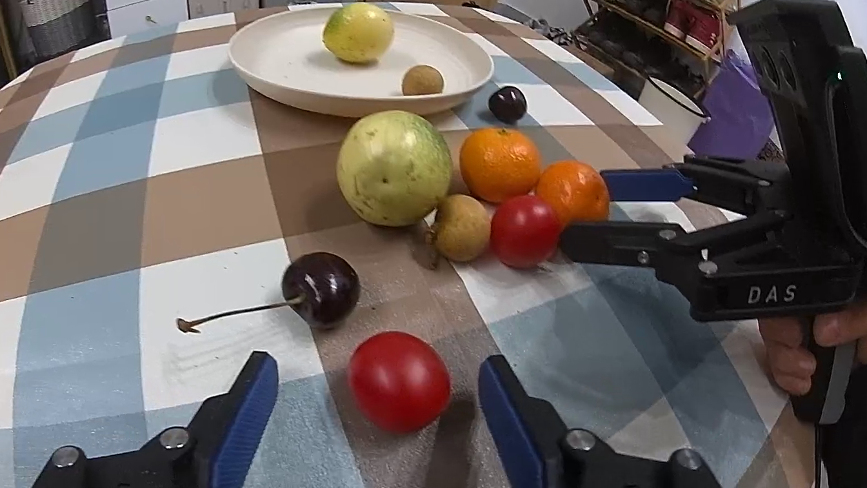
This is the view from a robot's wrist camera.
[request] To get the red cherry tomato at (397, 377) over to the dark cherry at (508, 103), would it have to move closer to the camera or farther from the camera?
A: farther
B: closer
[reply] A
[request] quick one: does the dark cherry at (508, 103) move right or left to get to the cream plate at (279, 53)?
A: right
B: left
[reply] B
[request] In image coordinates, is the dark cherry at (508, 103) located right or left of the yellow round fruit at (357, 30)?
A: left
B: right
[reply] B
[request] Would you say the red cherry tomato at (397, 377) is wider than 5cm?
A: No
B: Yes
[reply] A
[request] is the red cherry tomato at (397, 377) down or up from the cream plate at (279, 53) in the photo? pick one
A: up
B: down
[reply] B
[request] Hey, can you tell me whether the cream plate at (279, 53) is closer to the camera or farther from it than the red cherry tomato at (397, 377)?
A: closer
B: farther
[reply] B
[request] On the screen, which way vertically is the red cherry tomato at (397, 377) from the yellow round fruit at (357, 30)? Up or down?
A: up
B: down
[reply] B
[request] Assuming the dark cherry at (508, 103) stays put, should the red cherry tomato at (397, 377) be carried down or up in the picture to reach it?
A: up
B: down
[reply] A
